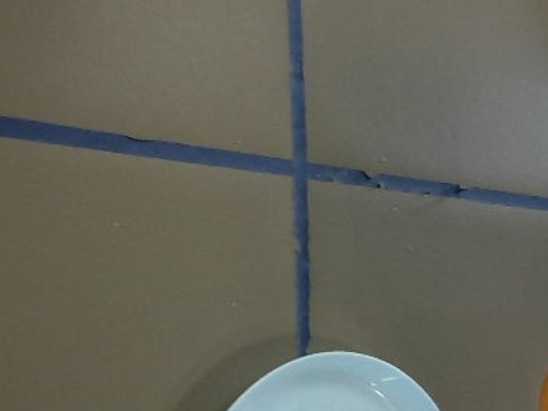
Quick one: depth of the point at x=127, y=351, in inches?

13.0in.

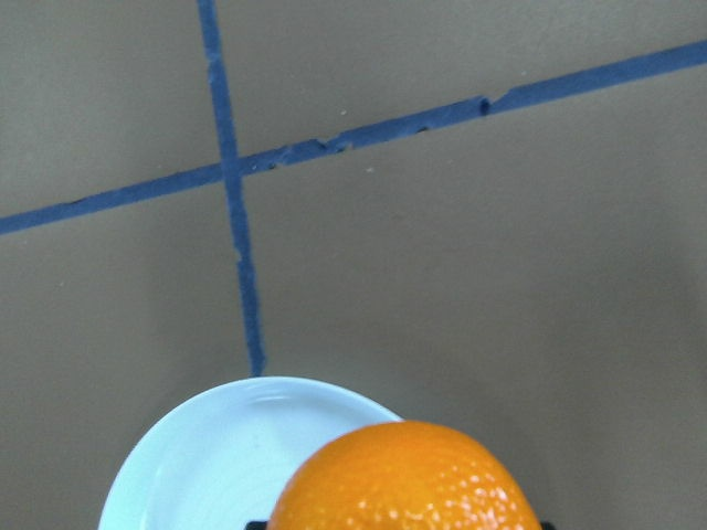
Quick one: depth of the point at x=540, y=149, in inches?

8.8in.

